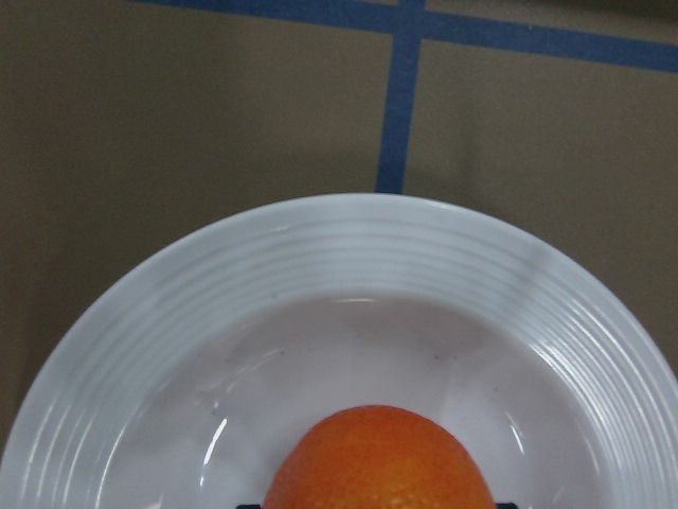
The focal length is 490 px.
Query: For this image, determine the depth of the spot at (186, 41). Report lengths in inches. Digits only.
Result: 6.8
Query: Looking at this photo, what's the depth of the spot at (38, 355)? Report lengths in inches. Digits only.
Result: 6.9
Query: Is the spot at (661, 90) nearer than 3 in to the camera or not? Answer yes or no.
Result: no
Query: What is the depth value of the spot at (514, 107)? Report lengths in inches. Digits only.
Result: 7.0
Query: What's the range from the camera to the spot at (52, 288)? Report lengths in inches. Digits only.
Result: 6.9
Query: What depth would a depth sensor at the camera report for the spot at (378, 108)? Report lengths in inches. Digits only.
Result: 6.9
Query: In this picture, how far from the camera is the spot at (106, 414)? Report lengths in inches. Digits only.
Result: 5.7
